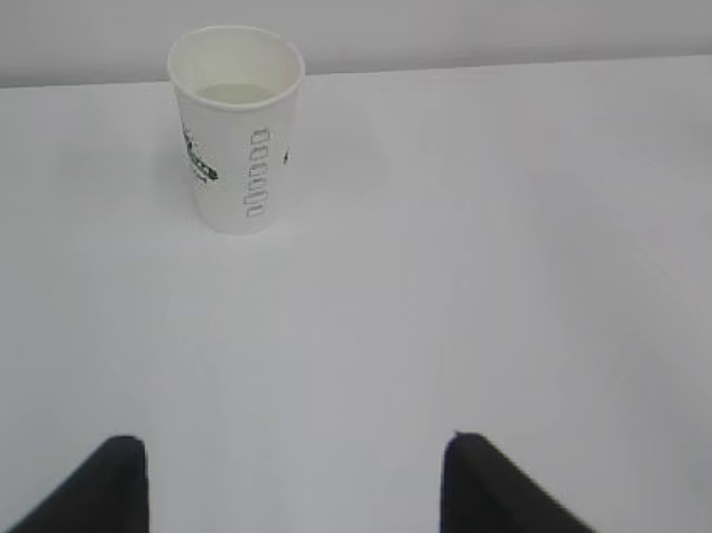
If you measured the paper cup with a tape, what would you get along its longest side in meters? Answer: 0.133
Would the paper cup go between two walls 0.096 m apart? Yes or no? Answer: yes
